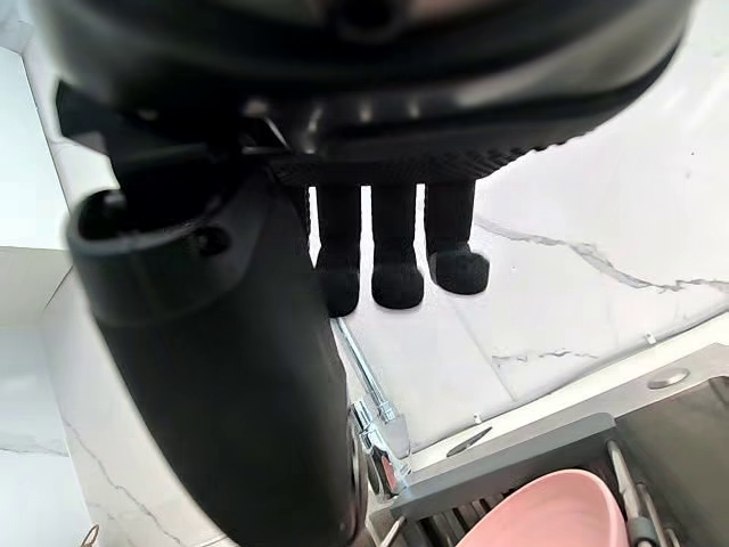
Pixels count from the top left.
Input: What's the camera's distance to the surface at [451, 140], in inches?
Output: 2.2 in
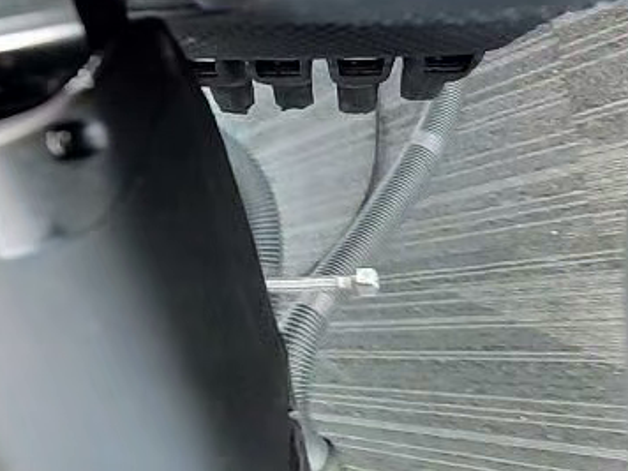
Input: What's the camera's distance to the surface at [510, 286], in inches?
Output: 28.3 in
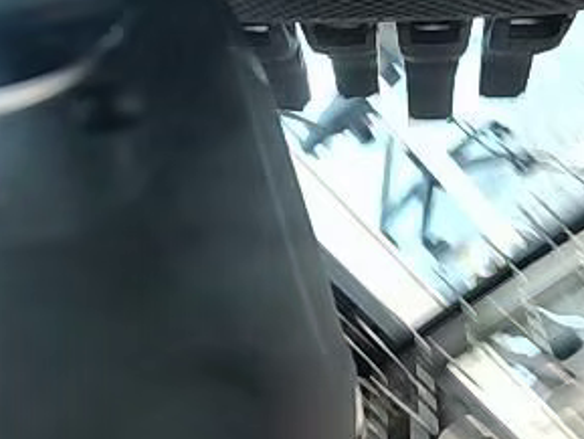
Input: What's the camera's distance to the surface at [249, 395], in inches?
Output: 2.2 in
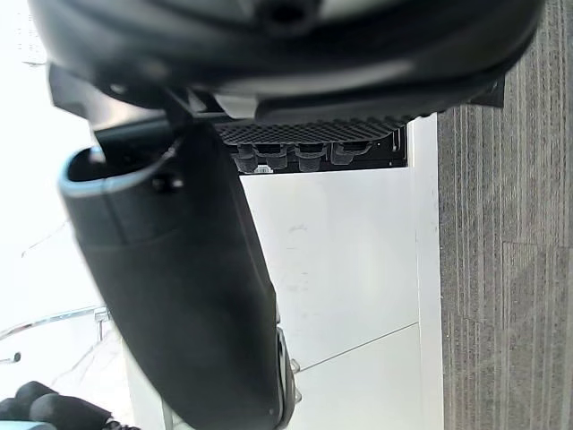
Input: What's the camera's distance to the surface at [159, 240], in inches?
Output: 2.0 in
